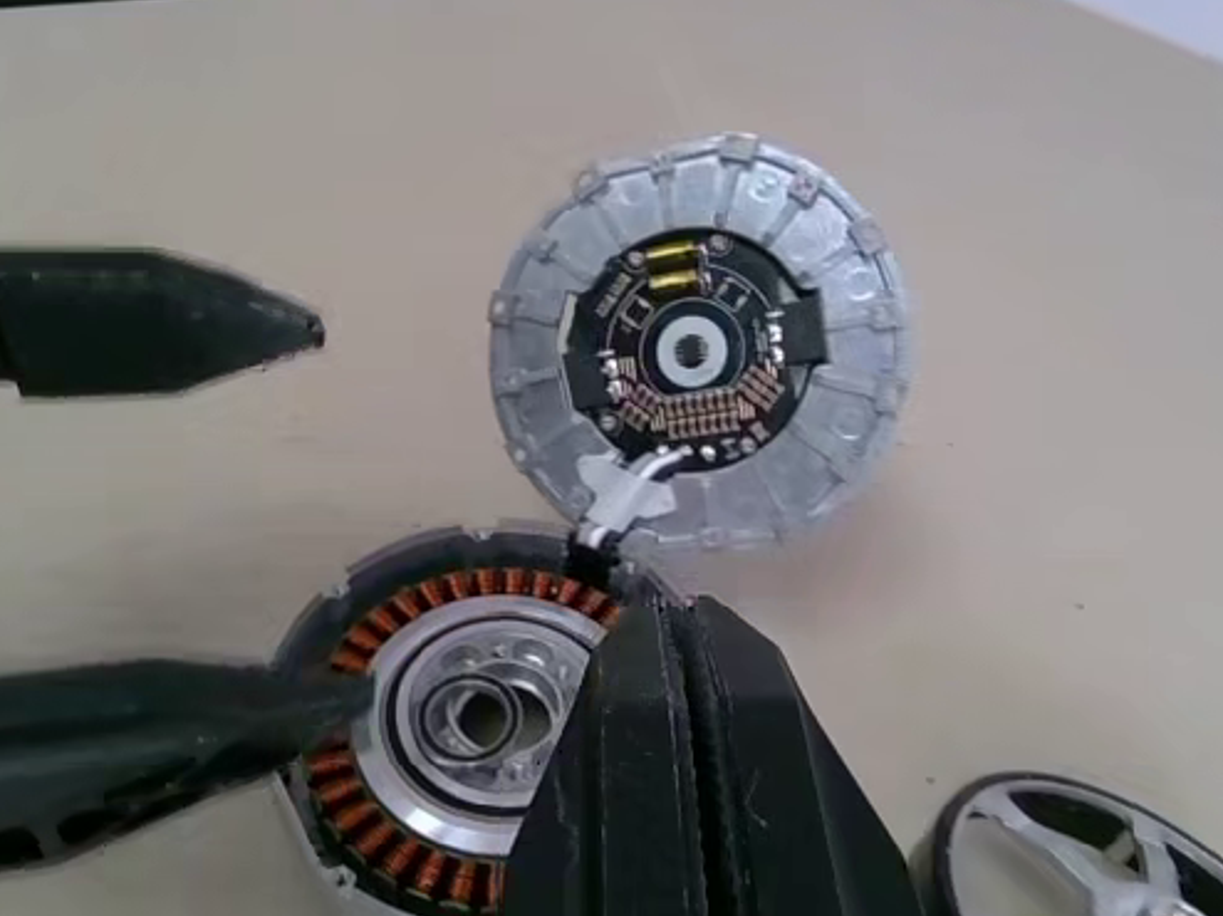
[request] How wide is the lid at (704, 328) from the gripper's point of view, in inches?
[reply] 3.5
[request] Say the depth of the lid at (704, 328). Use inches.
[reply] 8.3
